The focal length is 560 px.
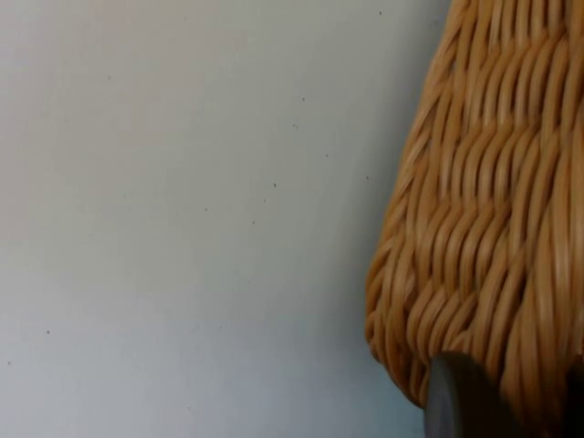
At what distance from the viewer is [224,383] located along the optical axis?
8.77 inches

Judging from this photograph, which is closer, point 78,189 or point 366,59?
point 78,189

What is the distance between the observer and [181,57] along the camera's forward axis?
0.648 feet

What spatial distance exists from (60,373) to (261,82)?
0.13 metres

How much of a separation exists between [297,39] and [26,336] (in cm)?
15.1

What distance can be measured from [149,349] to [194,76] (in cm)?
9.9

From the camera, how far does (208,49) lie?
0.672 ft

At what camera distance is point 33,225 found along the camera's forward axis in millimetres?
170

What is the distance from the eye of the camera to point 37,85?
0.549ft

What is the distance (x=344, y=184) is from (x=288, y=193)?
0.106ft

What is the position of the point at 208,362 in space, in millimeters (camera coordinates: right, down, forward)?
(-34, 52, 217)

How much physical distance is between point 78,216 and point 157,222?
0.03m

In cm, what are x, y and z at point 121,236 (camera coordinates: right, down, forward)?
(-5.8, 0.3, 18.9)

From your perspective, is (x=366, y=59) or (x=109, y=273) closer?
(x=109, y=273)

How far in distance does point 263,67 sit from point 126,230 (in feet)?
0.28

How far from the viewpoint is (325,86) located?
244 millimetres

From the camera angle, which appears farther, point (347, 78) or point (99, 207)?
point (347, 78)

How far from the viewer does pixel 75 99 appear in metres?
0.17

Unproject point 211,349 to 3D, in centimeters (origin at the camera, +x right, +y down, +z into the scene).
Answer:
(-3.3, 4.7, 21.7)

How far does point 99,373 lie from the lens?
0.618 feet

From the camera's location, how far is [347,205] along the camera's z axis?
0.842 ft
